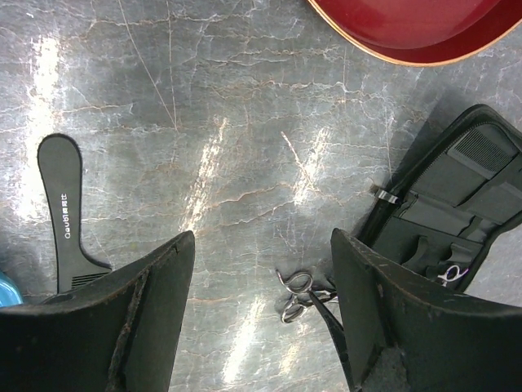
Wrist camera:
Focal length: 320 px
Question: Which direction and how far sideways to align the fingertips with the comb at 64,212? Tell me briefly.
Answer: Around 12.1cm to the left.

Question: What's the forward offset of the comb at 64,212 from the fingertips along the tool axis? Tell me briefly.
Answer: Around 3.5cm to go.

